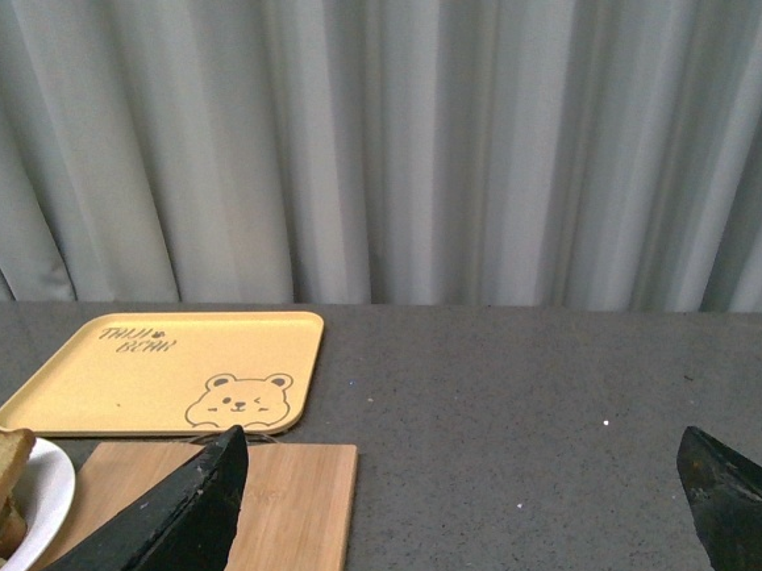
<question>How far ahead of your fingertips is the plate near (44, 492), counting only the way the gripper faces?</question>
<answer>The approach depth from the fingertips to the plate near (44, 492) is about 0.21m.</answer>
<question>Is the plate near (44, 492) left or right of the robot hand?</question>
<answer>From the hand's current position, the plate near (44, 492) is to the left.</answer>
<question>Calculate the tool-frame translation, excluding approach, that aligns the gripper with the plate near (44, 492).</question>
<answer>To line the gripper up with the plate near (44, 492) in its own frame, it should move 0.29m left and 0.25m down.</answer>
